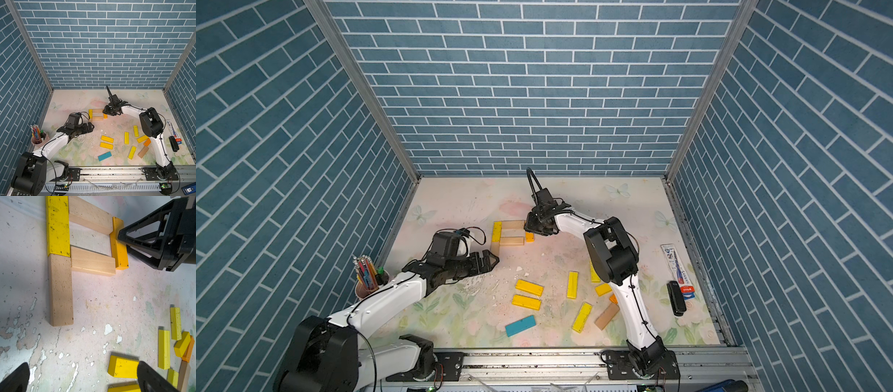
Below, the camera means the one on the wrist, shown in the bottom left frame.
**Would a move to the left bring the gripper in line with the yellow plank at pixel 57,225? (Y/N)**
Y

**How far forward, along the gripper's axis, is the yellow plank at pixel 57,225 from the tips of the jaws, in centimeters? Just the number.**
11.4

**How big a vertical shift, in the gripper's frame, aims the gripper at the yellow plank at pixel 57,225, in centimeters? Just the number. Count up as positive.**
+10.6

